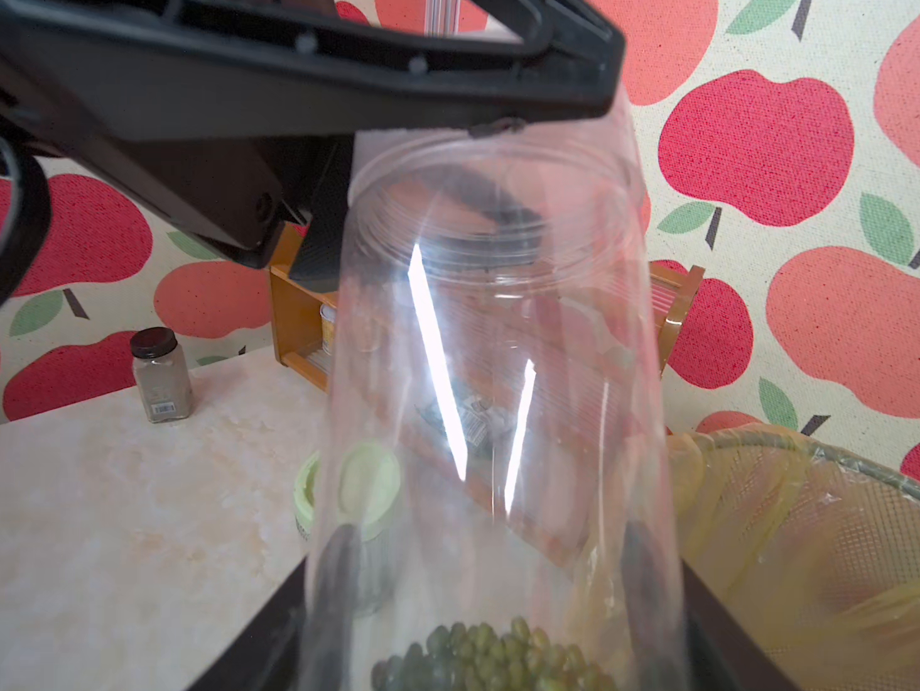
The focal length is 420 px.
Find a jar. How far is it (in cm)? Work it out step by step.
Pixel: (162, 375)
Edge pixels: (151, 327), (170, 420)
Size in the image = √((170 − 151)² + (420 − 327)²) = 95 px
Actual size ≈ 11.1 cm
Depth = focal length × actual size ÷ size in the image = 420 × 11.1 ÷ 95 = 49.1 cm
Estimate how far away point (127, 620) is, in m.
0.360
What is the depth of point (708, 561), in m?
0.278
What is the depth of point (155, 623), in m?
0.362
